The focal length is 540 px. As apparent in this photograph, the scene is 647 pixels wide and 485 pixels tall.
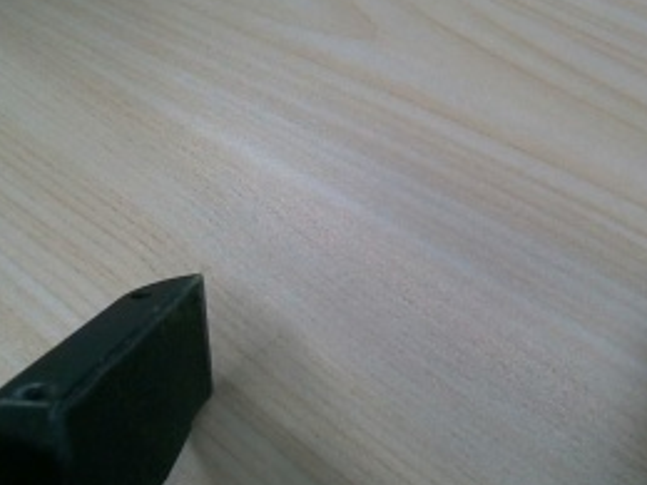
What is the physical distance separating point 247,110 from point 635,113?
94 mm

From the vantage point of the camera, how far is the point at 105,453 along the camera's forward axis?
0.065 m

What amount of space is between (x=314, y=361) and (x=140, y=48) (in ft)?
0.321

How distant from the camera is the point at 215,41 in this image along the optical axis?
0.486 ft

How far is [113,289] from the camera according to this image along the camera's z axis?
115mm

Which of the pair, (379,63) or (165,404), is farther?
(379,63)

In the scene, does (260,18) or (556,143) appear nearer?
(556,143)

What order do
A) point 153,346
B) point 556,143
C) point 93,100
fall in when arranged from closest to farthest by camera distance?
point 153,346, point 556,143, point 93,100

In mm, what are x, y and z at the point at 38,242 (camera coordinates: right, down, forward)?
(-59, 0, 123)

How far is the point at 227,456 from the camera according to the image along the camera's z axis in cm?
9.6

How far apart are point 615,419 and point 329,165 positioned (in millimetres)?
79

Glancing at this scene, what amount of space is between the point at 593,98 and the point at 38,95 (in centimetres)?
13.7

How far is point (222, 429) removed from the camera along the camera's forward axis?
0.325 feet

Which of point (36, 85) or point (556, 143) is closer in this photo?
point (556, 143)

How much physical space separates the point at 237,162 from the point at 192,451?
62 mm

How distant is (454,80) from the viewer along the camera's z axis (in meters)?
0.133

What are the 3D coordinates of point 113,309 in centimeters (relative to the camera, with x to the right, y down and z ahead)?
(-2.8, 0.9, 7.7)

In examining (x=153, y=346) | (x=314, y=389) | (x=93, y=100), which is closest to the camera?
(x=153, y=346)

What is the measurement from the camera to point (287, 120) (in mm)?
132

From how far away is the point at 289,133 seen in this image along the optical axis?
0.130 m

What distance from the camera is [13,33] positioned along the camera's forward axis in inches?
6.18

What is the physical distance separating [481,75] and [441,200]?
0.039 m

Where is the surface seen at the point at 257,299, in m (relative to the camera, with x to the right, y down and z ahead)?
(-0.013, 0.011, 0.110)
